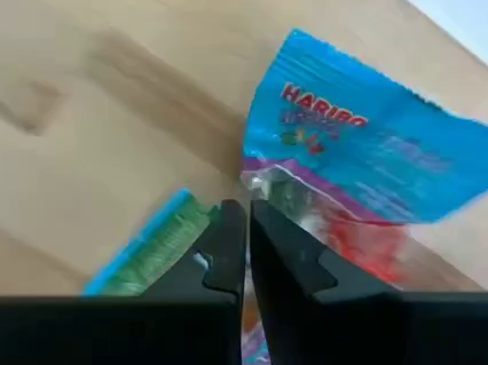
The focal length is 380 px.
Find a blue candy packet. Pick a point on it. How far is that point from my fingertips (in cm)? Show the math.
Where the fingertips would meet: at (253, 221), depth ≈ 10.9 cm
Blue candy packet: at (399, 159), depth ≈ 11.3 cm
Forward = object depth - fingertip depth = 11.3 - 10.9 = 0.4 cm
Right of the fingertips ≈ 4.5 cm
Down from the fingertips ≈ -1.8 cm
Total distance = sqrt(forward^2 + right^2 + down^2) = sqrt(0.4^2 + 4.5^2 + (-1.8)^2) = 4.9 cm
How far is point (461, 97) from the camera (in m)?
0.128
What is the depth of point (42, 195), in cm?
12.4
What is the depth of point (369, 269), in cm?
13.4
